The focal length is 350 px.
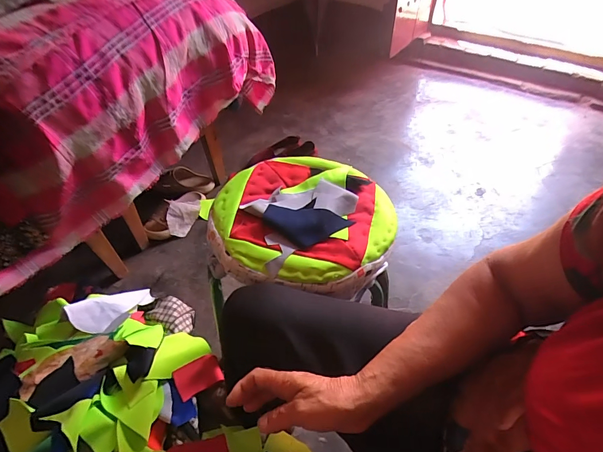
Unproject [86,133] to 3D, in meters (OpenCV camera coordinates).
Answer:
(-0.405, -0.175, 0.669)

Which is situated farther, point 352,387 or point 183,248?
point 183,248

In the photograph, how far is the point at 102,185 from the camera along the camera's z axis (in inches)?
29.18

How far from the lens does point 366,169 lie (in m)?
1.417

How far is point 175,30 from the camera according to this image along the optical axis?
759 mm

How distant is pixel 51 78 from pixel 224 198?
362 mm

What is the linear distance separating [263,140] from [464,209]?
90.1cm

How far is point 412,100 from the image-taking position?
1.854 m

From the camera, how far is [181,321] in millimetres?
856

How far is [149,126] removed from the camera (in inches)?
30.36

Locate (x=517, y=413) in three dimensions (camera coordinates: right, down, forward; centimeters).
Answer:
(17.7, 15.4, 29.0)

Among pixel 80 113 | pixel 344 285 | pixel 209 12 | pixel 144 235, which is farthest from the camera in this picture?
pixel 144 235

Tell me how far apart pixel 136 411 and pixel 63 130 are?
524mm

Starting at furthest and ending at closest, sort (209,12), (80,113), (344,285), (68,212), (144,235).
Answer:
(144,235) > (209,12) > (68,212) > (80,113) > (344,285)

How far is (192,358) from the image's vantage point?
763 mm

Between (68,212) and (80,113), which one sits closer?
(80,113)

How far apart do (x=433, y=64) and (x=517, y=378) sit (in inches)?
91.40

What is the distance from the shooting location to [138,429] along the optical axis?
633 millimetres

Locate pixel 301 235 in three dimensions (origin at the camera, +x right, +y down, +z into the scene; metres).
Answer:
(0.001, 0.013, 0.518)

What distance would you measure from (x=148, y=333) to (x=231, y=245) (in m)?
0.405

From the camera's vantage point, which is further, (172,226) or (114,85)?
(172,226)

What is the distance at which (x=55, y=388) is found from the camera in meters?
0.684

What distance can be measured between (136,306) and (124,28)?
0.599 metres
